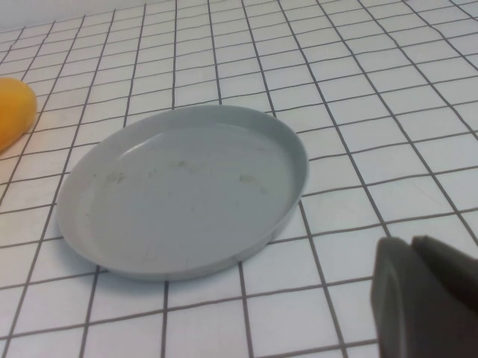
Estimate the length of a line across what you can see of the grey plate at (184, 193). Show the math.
True span ≈ 19.3 cm
Edges: (59, 225), (307, 163)
Span in pixels = √((307 − 59)² + (225 − 163)²) = 256 px
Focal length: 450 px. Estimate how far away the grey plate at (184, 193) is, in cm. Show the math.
Distance = focal length × true span ÷ span in pixels = 450 × 19.3 ÷ 256 = 33.9 cm
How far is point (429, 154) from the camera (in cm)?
36.0
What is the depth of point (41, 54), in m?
0.688
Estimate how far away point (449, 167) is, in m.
0.344
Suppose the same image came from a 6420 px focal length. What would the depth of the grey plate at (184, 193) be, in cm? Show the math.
Distance = focal length × true span ÷ span in pixels = 6420 × 19.3 ÷ 256 = 484.0 cm
